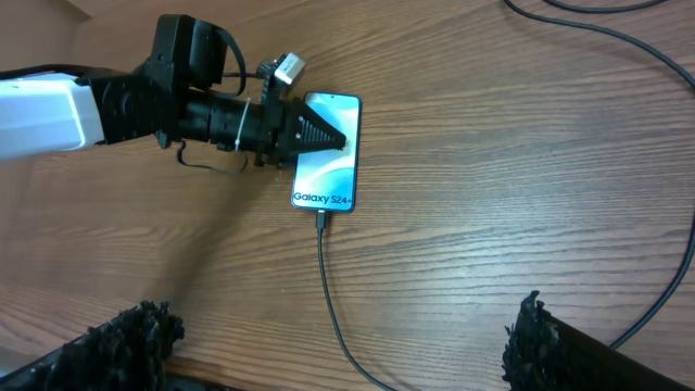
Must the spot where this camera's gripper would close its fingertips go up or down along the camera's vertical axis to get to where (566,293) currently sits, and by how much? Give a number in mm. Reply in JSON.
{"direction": "down", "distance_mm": 58}

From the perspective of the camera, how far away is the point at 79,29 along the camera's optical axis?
2.969ft

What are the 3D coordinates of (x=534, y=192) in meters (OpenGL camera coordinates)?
(0.194, 0.001, -0.357)

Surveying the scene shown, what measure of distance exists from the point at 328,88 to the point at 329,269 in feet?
0.837

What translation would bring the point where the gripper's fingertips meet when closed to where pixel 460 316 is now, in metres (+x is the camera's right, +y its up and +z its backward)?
(0.118, -0.089, -0.261)

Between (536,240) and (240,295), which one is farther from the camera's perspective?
(240,295)

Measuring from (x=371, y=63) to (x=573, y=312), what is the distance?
374 mm

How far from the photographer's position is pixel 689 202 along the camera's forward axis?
304mm

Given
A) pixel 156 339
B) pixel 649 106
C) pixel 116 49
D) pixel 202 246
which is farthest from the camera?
pixel 116 49

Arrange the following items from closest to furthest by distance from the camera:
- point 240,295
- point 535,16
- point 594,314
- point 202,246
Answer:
point 594,314
point 535,16
point 240,295
point 202,246

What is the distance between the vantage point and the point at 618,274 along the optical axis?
1.022ft

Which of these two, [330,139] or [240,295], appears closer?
[330,139]

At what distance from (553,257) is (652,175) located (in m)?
0.114

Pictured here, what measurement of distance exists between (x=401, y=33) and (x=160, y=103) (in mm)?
321

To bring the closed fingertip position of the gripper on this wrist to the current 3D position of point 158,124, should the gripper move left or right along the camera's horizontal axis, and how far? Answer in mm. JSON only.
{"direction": "left", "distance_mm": 177}

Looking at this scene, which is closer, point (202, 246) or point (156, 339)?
point (156, 339)

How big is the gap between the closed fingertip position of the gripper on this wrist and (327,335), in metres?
0.340

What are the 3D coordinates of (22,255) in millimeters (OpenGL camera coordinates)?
(-679, -130, -735)

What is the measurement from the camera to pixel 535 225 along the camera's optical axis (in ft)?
1.145

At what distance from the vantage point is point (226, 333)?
0.468 metres

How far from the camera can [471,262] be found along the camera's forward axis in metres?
0.365

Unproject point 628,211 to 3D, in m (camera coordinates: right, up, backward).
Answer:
(0.261, -0.016, -0.320)

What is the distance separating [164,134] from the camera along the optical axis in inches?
13.98

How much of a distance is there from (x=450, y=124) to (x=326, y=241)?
20.6 centimetres

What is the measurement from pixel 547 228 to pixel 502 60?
0.201 metres

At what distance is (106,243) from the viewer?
0.626 meters

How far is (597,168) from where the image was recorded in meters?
0.339
